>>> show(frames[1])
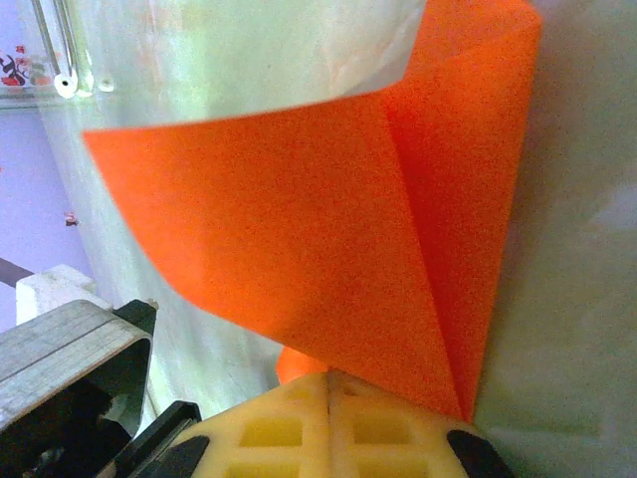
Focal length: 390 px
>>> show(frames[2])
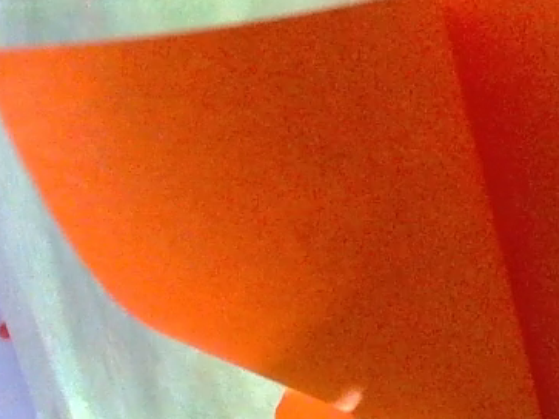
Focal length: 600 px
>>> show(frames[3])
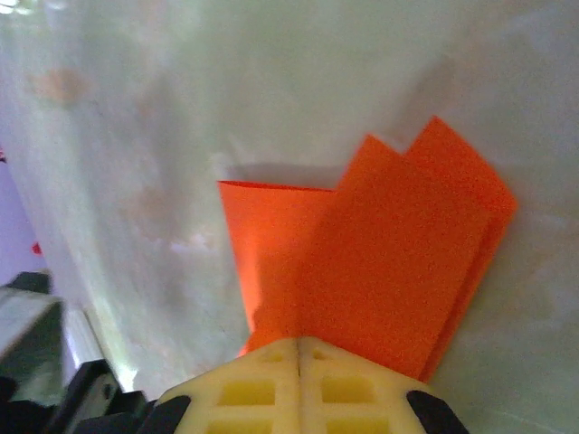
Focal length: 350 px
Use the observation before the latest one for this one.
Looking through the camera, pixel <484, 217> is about 2.3 inches away.
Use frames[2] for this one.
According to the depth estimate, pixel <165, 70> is 2.9 inches from the camera.
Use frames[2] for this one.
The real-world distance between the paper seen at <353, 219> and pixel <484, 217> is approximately 0.6 inches.
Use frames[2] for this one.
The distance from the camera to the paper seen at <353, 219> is 2.7 inches.
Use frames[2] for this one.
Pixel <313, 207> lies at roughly 2.8 inches from the camera.
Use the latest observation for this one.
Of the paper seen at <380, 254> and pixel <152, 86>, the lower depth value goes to the paper seen at <380, 254>.
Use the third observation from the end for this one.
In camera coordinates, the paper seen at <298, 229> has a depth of 2.8 inches.
